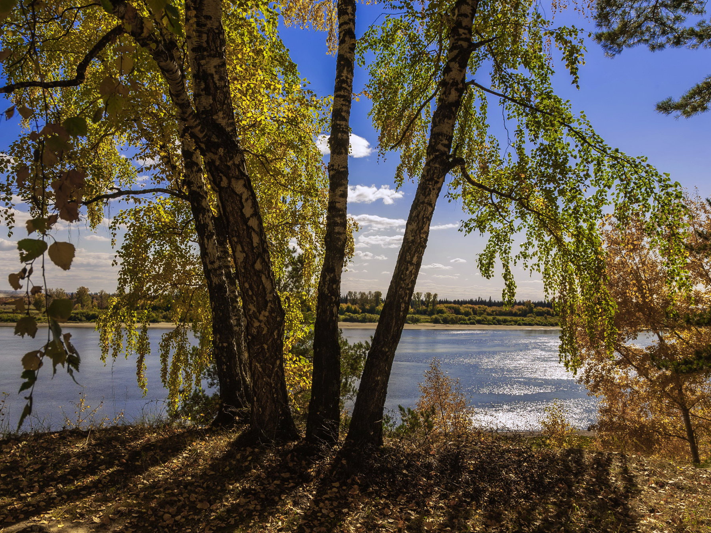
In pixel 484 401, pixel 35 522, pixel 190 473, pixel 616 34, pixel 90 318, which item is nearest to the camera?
pixel 35 522

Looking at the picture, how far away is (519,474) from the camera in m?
4.80

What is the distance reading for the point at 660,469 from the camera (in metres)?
5.69

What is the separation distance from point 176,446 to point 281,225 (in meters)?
3.79

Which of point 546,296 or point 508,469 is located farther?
point 546,296

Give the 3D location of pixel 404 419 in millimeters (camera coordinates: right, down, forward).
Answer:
(1091, 3444, 9939)

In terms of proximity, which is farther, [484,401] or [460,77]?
[484,401]

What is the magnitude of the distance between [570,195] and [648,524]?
3340mm

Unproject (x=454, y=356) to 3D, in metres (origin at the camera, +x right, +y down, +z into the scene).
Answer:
(8.18, 7.58, 37.23)

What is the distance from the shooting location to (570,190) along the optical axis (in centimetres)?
519

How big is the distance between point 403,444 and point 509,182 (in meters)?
3.54

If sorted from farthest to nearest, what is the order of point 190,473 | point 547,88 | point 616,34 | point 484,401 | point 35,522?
1. point 484,401
2. point 616,34
3. point 547,88
4. point 190,473
5. point 35,522

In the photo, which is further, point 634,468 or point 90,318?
point 90,318

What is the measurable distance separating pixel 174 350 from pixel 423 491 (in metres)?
5.84

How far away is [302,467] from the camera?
4.54m

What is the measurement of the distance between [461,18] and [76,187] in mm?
4945

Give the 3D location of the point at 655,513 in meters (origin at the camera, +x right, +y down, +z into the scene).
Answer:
(2.81, 2.32, 4.25)

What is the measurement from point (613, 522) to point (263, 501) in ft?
10.3

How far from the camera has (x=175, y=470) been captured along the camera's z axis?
436 cm

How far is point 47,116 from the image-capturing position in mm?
1335

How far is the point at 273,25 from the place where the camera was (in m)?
6.47

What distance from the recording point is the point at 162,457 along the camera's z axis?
466 centimetres

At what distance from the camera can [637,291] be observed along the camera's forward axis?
11.9 meters
